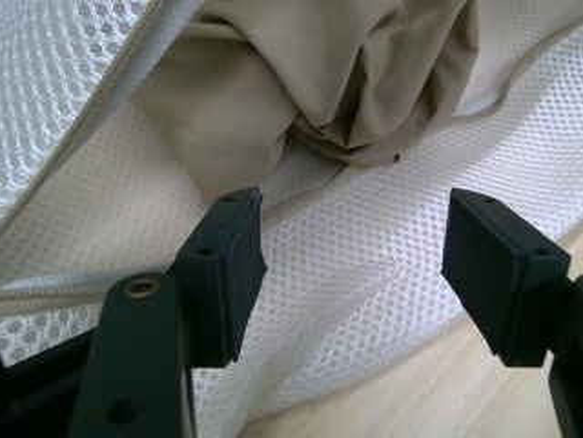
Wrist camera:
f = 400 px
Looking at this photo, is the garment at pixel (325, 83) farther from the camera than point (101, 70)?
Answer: yes
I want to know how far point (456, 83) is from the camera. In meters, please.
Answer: about 0.150 m
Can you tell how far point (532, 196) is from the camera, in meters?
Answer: about 0.184 m
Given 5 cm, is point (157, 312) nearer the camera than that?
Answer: no
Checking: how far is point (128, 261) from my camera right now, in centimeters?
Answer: about 16.1 cm
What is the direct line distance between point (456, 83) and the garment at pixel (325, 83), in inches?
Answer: about 2.2 in
